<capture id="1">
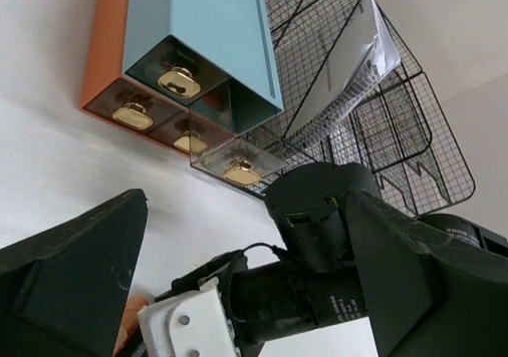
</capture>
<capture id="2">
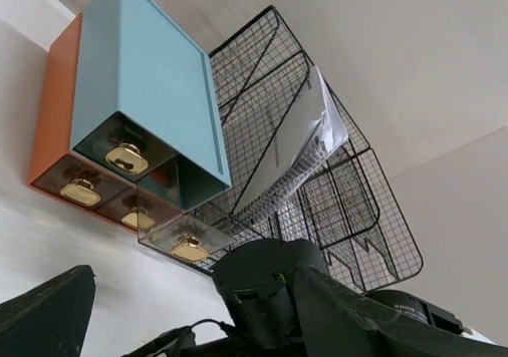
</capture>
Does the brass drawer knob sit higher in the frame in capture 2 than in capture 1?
No.

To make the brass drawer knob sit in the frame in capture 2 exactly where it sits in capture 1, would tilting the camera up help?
No.

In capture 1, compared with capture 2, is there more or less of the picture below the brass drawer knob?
More.

